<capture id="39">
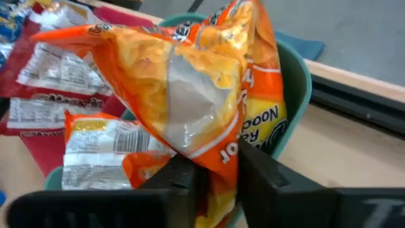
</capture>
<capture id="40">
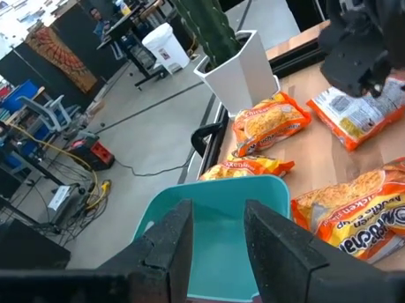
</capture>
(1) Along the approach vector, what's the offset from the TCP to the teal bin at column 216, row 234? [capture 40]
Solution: 10.4 in
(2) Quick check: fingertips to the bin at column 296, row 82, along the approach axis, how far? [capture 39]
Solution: 1.5 in
